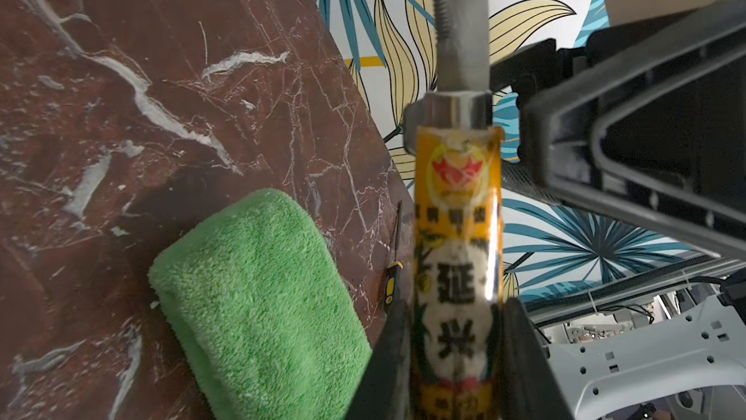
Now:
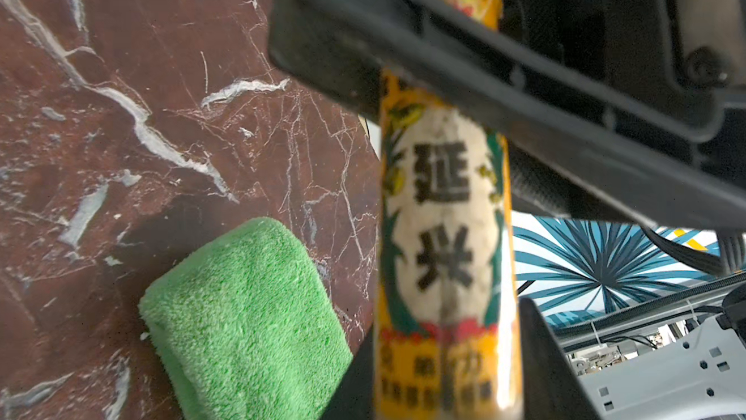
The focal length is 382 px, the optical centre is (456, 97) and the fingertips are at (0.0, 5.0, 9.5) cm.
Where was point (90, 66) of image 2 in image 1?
[86, 33]
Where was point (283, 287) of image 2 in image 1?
[291, 257]
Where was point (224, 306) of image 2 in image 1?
[234, 275]
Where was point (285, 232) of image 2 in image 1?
[292, 203]
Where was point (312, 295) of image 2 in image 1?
[320, 264]
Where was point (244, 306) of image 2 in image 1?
[253, 275]
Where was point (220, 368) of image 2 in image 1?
[231, 335]
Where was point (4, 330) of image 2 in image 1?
[14, 299]
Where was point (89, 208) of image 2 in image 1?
[92, 179]
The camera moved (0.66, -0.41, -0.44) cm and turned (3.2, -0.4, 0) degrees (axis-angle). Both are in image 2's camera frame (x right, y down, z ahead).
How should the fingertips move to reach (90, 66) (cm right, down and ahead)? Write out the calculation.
Match in image 1: (86, 33)
Lens distortion: small, but non-square pixels can throw off triangulation
Estimated depth ≈ 22.0 cm
Right of the camera = (x - centre x) · depth / focal length = (90 - 456) · 22.0 / 382 = -21.1 cm
Down from the camera = (y - centre y) · depth / focal length = (66 - 97) · 22.0 / 382 = -1.8 cm
Offset = (right, down, depth) - fingertips = (-21.1, -1.8, 22.0) - (0.0, 5.0, 9.5) = (-21.1, -6.8, 12.5) cm
Is that point where the fingertips would close? no
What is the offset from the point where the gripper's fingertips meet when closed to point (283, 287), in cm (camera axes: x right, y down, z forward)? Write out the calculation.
Match in image 1: (291, 257)
Lens distortion: small
Corrected for the turn = (291, 257) rotated by (-3.2, 0.4, 0) degrees = (290, 282)
Parallax in x = 290 - 283 = 7 px, too small to triangulate
Estimated depth ≈ 22.2 cm
Right of the camera ≈ -10.1 cm
Down from the camera ≈ 10.4 cm
Offset = (right, down, depth) - fingertips = (-10.1, 10.4, 22.2) - (0.0, 5.0, 9.5) = (-10.1, 5.4, 12.7) cm
Is that point where the fingertips would close? no
